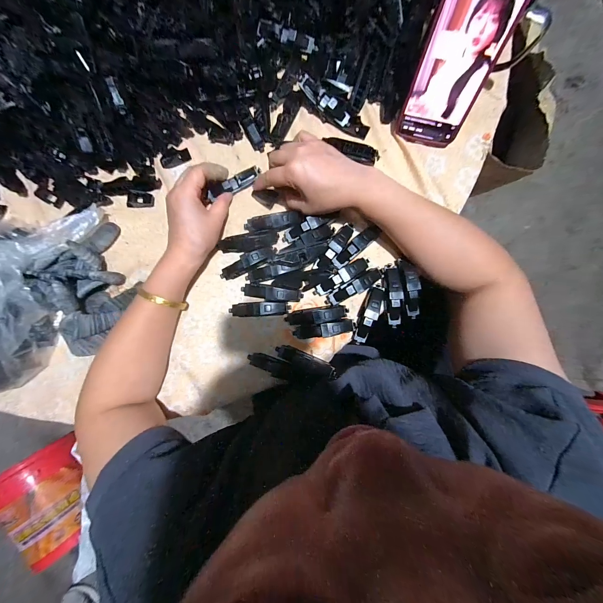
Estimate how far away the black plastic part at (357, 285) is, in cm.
33.0
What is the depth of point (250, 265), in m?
0.330
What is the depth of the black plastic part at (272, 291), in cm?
33.5
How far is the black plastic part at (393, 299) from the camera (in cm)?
33.0
